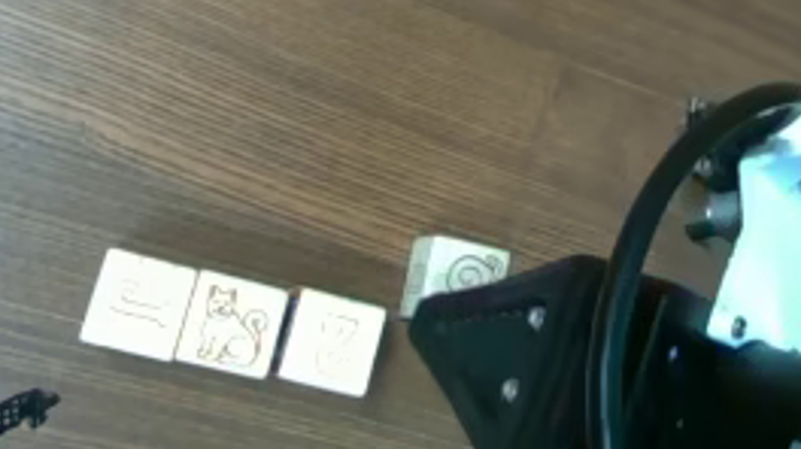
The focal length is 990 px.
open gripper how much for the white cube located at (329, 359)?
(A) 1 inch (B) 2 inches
(A) 1 inch

